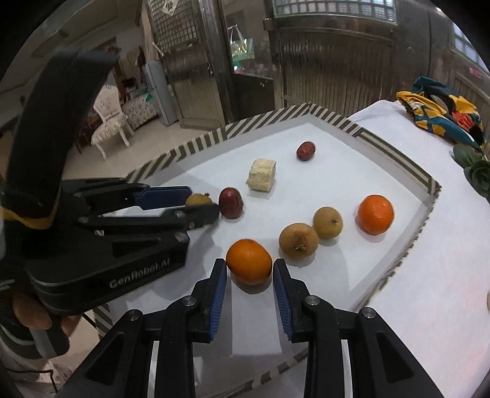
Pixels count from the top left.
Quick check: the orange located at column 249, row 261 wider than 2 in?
Nope.
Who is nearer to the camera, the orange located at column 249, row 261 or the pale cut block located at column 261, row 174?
Should be the orange.
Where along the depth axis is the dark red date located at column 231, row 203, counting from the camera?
Roughly 150 mm.
